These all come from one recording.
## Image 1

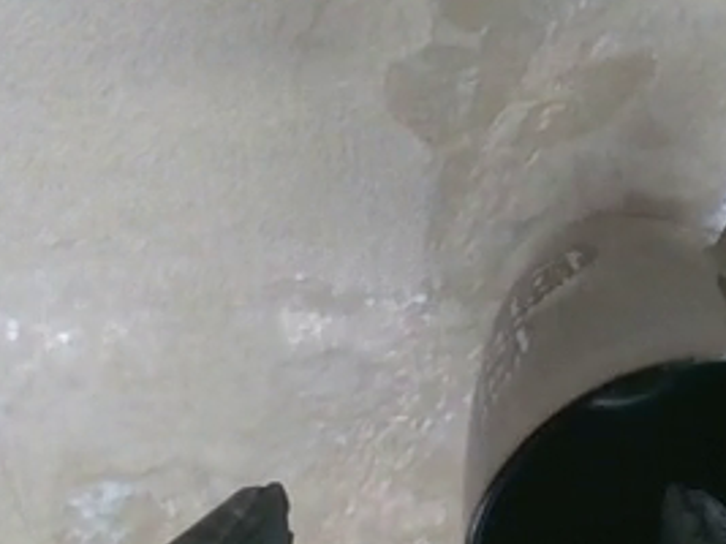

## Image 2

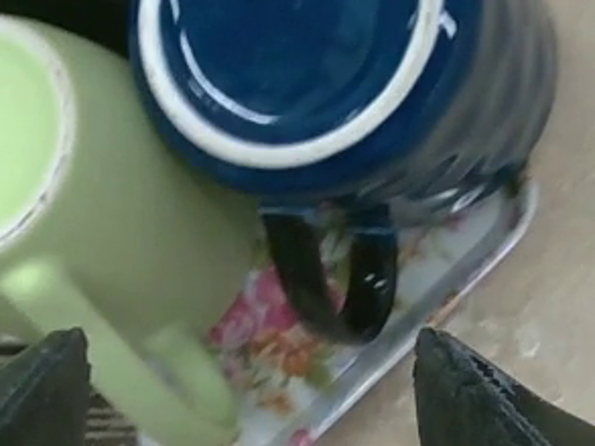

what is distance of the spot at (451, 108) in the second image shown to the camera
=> About 7in from the camera.
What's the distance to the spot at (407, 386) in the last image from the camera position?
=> 10in.
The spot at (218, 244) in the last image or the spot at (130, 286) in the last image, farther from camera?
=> My answer is the spot at (218, 244) in the last image.
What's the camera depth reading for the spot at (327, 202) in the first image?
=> Roughly 9in.
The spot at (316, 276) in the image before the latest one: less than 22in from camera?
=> yes
